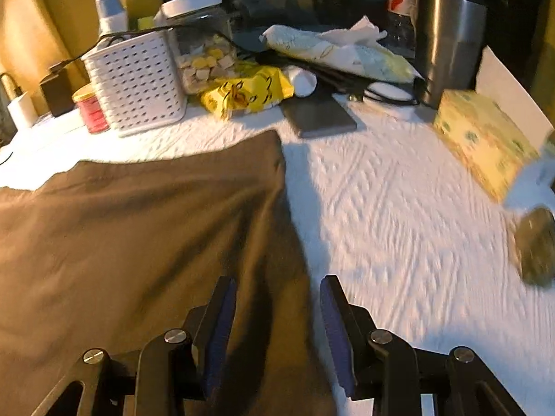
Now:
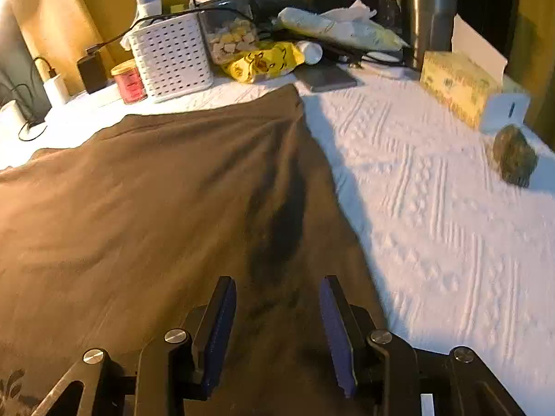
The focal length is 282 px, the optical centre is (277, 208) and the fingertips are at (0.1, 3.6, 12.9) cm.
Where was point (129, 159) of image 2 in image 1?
[79, 222]
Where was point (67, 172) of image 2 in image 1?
[16, 232]
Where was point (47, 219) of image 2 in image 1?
[0, 288]
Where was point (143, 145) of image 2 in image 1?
[93, 205]
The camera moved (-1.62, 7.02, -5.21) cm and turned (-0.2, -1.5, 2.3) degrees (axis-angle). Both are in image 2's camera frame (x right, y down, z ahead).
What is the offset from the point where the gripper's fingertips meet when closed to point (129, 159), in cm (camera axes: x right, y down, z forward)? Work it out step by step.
Match in image 1: (79, 222)
Lens distortion: too large to triangulate
Estimated depth ≈ 24.1 cm
Right of the camera ≈ -14.2 cm
Down from the camera ≈ -4.7 cm
From the fingertips = (right, down, depth) - fingertips = (-14.2, -4.7, 24.1) - (0.1, 3.6, 12.9) = (-14.3, -8.3, 11.2) cm
Is that point where the fingertips would close? no
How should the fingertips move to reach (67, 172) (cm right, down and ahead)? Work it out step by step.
Match in image 1: (16, 232)
Lens distortion: too large to triangulate
Estimated depth ≈ 24.2 cm
Right of the camera ≈ -22.9 cm
Down from the camera ≈ -3.8 cm
From the fingertips = (right, down, depth) - fingertips = (-22.9, -3.8, 24.2) - (0.1, 3.6, 12.9) = (-23.0, -7.4, 11.3) cm
Is that point where the fingertips would close? no
